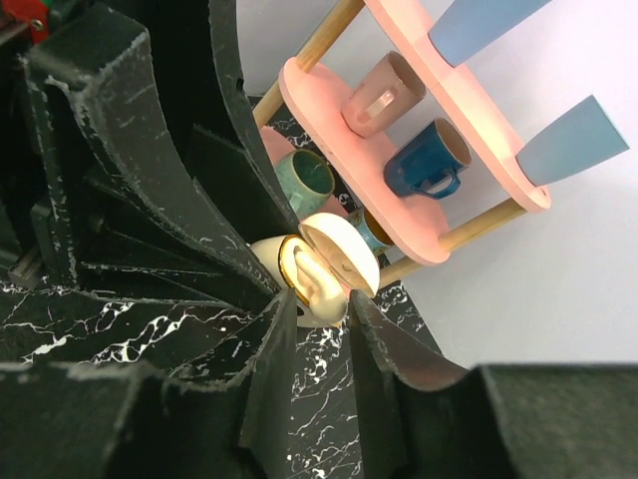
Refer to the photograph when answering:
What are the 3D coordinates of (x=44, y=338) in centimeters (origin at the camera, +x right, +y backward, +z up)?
(-28.7, -39.8, -9.8)

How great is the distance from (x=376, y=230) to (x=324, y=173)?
13.4 centimetres

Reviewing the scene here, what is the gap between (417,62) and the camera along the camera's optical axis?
0.445 meters

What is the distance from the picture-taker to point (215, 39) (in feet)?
0.358

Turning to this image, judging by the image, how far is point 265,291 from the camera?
14.6cm

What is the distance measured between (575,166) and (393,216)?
0.236 metres

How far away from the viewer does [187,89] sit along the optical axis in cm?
12.0

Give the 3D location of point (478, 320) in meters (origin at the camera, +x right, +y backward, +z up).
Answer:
(0.312, -0.778, -0.154)

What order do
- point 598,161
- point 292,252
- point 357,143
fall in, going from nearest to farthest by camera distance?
point 292,252 < point 598,161 < point 357,143

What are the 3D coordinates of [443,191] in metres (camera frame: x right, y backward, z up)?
(0.162, -0.527, 0.071)

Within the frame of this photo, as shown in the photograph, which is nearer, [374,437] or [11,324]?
[374,437]

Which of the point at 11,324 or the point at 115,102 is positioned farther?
the point at 11,324

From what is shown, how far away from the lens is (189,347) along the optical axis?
0.491 meters

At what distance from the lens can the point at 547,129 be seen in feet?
1.595

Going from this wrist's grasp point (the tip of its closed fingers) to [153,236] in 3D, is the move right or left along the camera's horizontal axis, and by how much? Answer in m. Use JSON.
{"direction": "left", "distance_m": 0.053}

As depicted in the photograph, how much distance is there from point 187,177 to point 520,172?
1.618 feet

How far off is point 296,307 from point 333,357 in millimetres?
510

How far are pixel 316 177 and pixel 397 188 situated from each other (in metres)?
0.142

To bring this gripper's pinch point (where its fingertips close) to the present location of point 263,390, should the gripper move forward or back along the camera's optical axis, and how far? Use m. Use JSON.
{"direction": "back", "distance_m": 0.071}

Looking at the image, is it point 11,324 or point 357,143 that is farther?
point 357,143

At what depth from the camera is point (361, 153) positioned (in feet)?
1.959

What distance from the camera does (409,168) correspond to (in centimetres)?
56.8

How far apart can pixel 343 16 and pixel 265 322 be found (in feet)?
1.763

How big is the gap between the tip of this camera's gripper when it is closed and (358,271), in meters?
0.023

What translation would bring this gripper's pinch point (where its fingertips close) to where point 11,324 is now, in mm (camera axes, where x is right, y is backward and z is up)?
(-309, -236, -61)

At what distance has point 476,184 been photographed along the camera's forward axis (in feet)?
2.336

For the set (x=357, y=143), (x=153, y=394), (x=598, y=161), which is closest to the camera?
(x=153, y=394)
